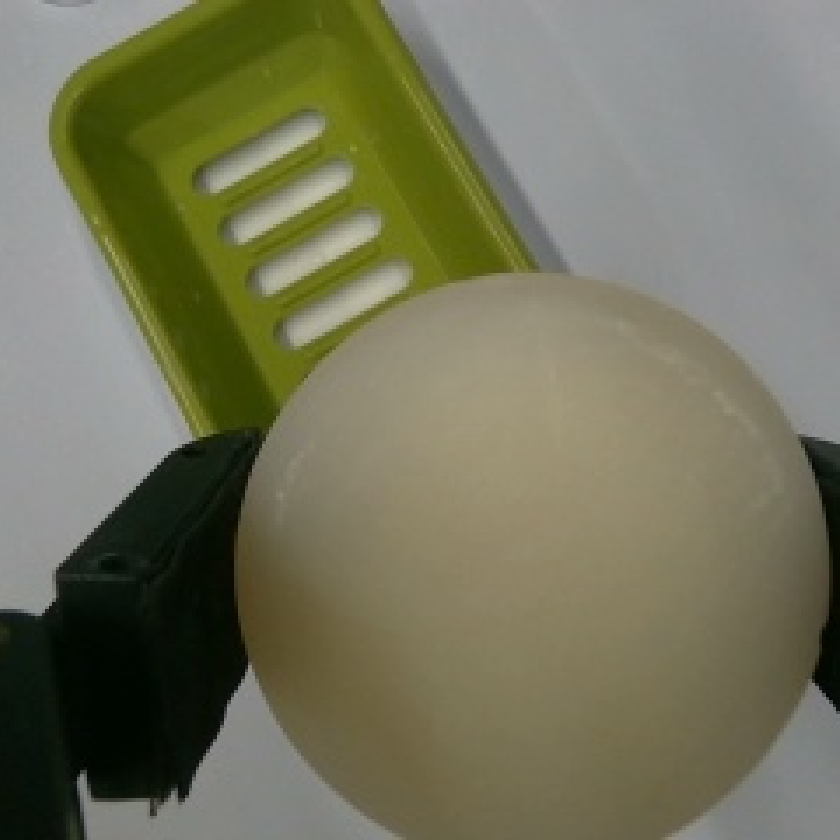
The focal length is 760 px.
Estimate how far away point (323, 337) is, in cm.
21.0
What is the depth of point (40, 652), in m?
0.062
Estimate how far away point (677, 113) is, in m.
0.222
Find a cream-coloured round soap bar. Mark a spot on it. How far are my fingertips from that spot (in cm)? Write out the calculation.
Where the fingertips would meet: at (499, 463), depth ~ 11.2 cm
Cream-coloured round soap bar: at (530, 568), depth ~ 7.5 cm
Ahead = object depth - fingertip depth = 7.5 - 11.2 = -3.7 cm
Right of the fingertips ~ 0.0 cm
Down from the fingertips ~ 0.8 cm
Total distance = sqrt(ahead**2 + right**2 + down**2) = sqrt((-3.7)**2 + 0.0**2 + 0.8**2) = 3.8 cm
